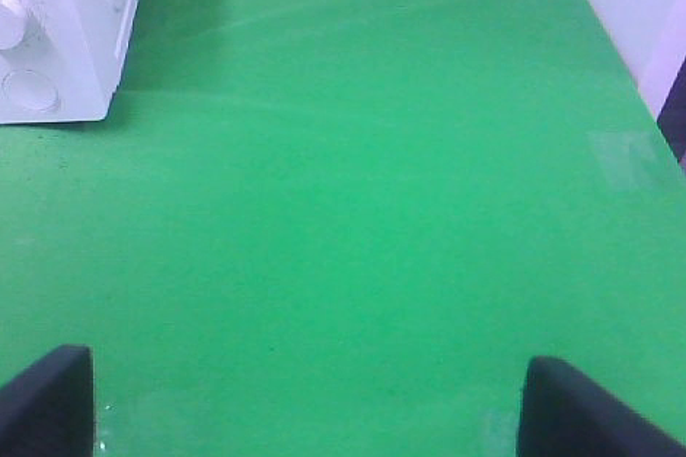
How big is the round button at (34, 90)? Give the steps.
Actual size ≈ 3.4 cm
Endpoints: (5, 90), (57, 90)
Size in the image = 57 - 5 = 52 px
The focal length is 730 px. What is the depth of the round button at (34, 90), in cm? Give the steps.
Distance = focal length · actual size / size in the image = 730 · 3.4 / 52 = 47.7 cm
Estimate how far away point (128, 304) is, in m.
0.431
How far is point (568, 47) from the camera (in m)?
0.594
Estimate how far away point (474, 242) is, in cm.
46.0
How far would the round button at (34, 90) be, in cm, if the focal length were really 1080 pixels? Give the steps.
Distance = focal length · actual size / size in the image = 1080 · 3.4 / 52 = 70.6 cm
